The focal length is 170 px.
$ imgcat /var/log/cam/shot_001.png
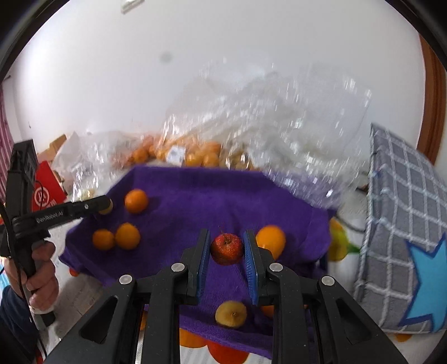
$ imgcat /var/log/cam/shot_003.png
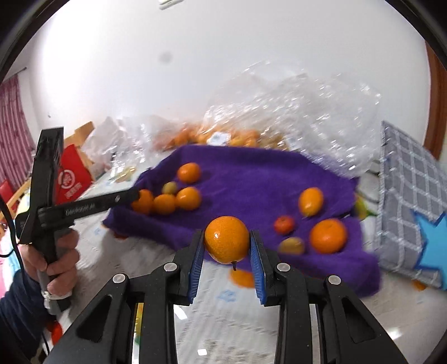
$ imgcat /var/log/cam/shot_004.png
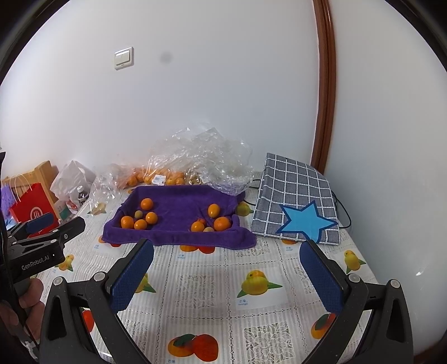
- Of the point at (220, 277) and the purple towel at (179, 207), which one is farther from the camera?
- the purple towel at (179, 207)
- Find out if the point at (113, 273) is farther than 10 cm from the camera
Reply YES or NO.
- NO
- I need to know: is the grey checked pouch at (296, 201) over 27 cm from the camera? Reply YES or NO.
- YES
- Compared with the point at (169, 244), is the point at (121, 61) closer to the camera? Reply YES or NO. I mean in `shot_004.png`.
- NO
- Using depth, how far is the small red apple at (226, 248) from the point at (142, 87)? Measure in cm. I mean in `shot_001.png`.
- around 49.4 cm
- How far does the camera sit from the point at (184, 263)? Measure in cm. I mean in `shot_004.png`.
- around 34.4 cm
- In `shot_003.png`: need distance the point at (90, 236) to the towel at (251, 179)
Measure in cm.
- around 30.8 cm
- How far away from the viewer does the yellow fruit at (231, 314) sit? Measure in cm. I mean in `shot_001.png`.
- around 11.0 cm
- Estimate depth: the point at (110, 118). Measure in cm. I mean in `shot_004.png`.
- around 57.1 cm
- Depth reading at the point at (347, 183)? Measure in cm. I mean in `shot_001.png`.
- around 17.3 cm
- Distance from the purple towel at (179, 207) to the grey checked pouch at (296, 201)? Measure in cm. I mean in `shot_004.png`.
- around 34.9 cm
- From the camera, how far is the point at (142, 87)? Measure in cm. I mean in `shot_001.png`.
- around 38.4 cm
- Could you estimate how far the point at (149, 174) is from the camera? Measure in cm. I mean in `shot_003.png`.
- around 28.2 cm
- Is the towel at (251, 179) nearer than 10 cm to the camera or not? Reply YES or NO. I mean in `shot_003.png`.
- NO
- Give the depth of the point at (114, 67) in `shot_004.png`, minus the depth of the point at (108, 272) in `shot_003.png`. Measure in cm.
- 27.8 cm
